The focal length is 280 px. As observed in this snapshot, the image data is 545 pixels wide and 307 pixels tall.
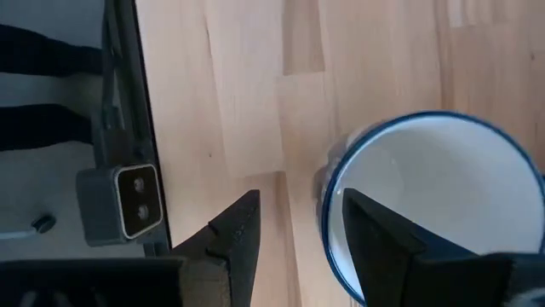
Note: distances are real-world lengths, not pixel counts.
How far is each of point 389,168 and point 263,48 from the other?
0.124 m

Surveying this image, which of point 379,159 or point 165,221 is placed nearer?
point 379,159

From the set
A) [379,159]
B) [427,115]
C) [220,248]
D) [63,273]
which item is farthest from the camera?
[379,159]

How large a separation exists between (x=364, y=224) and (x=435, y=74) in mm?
168

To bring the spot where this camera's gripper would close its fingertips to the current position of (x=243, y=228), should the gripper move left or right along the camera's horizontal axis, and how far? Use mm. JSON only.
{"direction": "left", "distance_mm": 19}

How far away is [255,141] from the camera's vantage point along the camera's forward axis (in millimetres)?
207

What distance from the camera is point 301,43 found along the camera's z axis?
20.2 cm

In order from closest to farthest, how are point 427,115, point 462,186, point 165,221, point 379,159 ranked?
1. point 427,115
2. point 462,186
3. point 379,159
4. point 165,221

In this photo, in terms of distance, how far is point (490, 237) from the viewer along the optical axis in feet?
0.397

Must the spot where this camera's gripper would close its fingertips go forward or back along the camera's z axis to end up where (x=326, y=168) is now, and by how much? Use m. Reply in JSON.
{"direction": "forward", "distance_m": 0.099}

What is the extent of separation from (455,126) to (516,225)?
0.048 metres

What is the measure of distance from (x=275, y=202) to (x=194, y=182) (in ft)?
0.209

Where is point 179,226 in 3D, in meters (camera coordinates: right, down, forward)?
(-0.076, 0.057, 0.213)

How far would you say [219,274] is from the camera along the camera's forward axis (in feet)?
0.173

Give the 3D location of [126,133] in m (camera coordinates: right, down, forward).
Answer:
(-0.107, -0.014, 0.193)

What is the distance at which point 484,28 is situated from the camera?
0.198 metres

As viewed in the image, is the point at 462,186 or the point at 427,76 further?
the point at 427,76

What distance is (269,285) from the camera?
0.215 m

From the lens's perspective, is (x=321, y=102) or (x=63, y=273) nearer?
(x=63, y=273)

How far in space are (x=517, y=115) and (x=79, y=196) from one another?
301 mm

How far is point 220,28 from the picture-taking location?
0.663 feet

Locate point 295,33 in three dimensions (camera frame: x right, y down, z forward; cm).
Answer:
(1.3, -8.7, 20.1)

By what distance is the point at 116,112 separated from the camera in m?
0.188

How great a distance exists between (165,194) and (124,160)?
0.043m

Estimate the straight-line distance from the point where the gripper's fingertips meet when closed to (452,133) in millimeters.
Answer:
69

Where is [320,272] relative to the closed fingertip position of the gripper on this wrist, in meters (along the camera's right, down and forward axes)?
(0.023, 0.074, 0.104)

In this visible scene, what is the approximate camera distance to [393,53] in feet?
0.659
